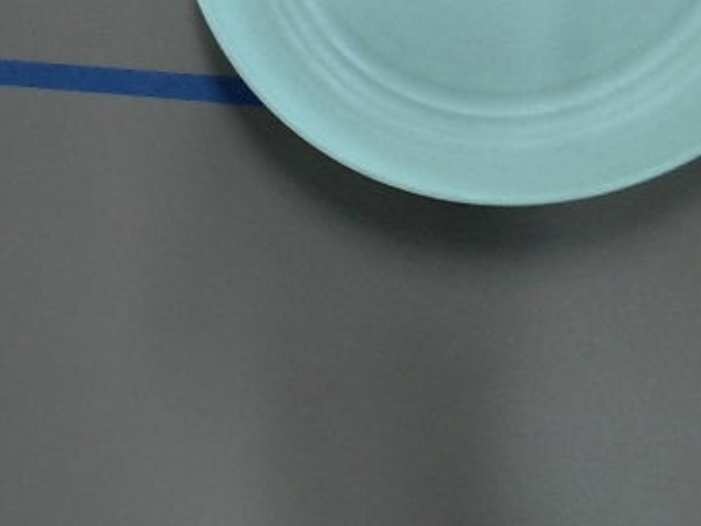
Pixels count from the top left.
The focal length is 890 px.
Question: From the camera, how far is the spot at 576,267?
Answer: approx. 329mm

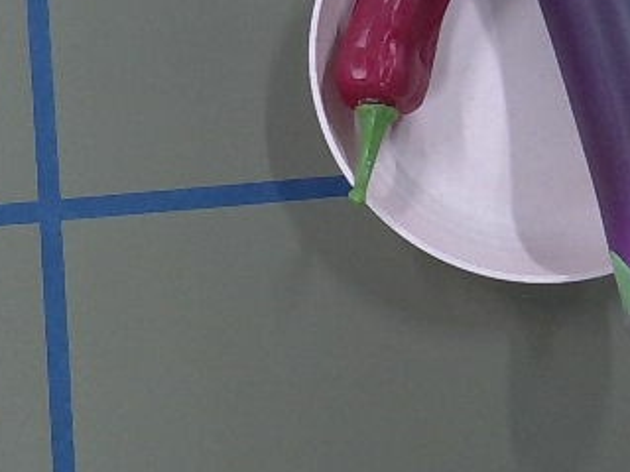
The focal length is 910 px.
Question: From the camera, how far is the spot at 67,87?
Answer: approx. 421mm

